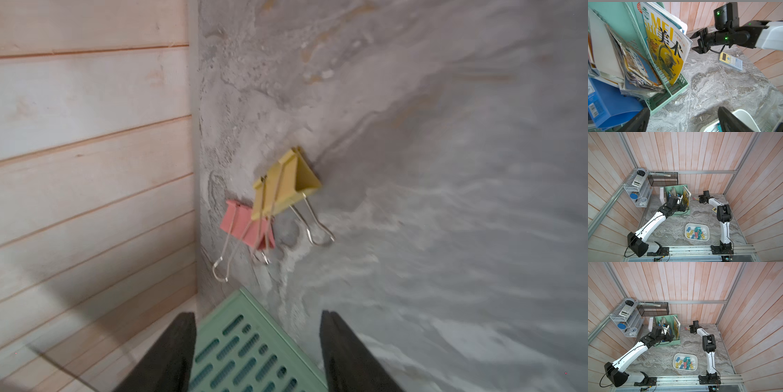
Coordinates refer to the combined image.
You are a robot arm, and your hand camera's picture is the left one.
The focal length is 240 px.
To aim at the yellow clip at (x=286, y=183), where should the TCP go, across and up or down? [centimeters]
1.4 right, 3.2 up
